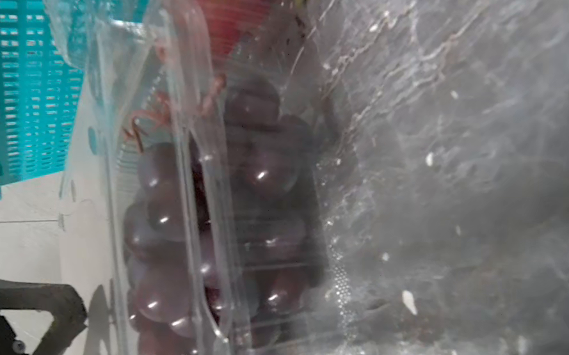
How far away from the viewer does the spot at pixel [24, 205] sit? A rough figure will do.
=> Approx. 30 inches
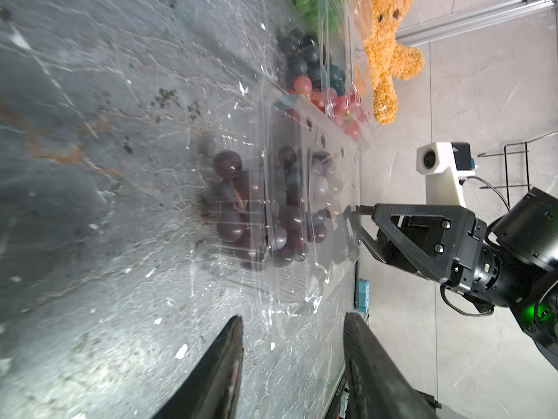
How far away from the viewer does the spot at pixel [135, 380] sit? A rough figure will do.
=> Approx. 5 inches
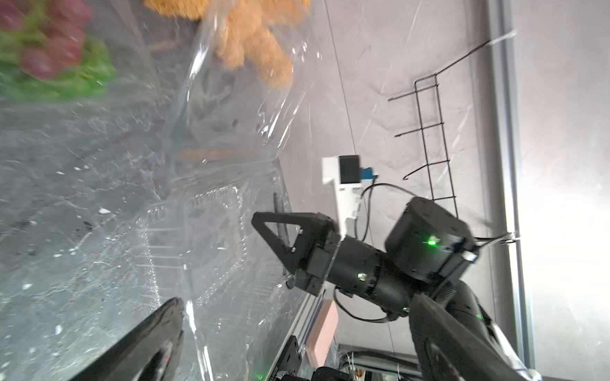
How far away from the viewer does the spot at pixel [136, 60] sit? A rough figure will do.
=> Approx. 11 inches
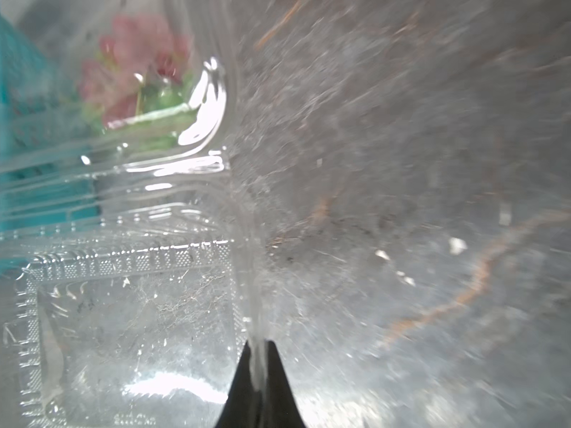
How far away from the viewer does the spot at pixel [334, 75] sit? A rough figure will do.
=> Approx. 9 inches
